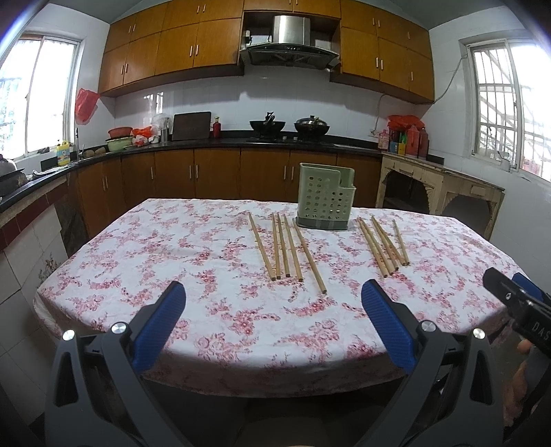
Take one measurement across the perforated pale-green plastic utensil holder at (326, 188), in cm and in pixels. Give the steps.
Actual size ≈ 13.0 cm
Edge pixels: (298, 195), (353, 199)
Apparent size = √((353 − 298)² + (199 − 195)²) = 55 px
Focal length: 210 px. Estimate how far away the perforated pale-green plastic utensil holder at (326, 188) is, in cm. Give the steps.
Depth = focal length × actual size ÷ apparent size = 210 × 13.0 ÷ 55 = 49.6 cm
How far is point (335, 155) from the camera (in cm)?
157.8
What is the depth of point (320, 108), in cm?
191.5
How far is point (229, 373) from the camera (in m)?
0.19
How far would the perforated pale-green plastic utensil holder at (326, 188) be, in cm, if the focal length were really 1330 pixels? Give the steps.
Depth = focal length × actual size ÷ apparent size = 1330 × 13.0 ÷ 55 = 314.4 cm
